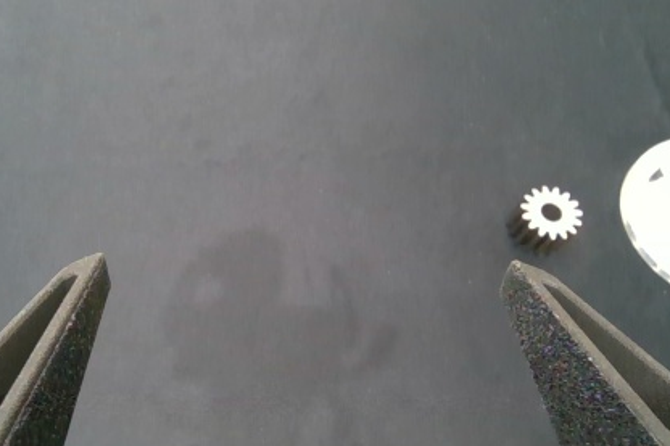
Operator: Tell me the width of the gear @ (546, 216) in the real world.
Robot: 3.7 centimetres
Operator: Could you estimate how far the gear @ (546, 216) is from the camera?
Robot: 37.4 centimetres
